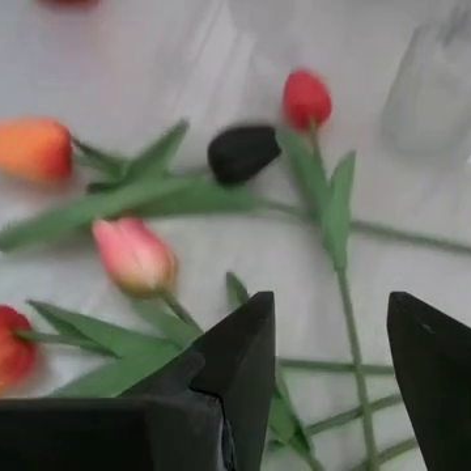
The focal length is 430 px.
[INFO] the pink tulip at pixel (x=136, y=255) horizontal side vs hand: left
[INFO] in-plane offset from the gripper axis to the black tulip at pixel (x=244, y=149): left: 1.6 inches / up: 0.8 inches
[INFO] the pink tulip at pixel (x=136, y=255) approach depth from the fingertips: 3.5 inches
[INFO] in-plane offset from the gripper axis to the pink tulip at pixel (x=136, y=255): left: 3.3 inches / down: 0.8 inches
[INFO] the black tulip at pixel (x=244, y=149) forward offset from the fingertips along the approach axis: 6.0 inches
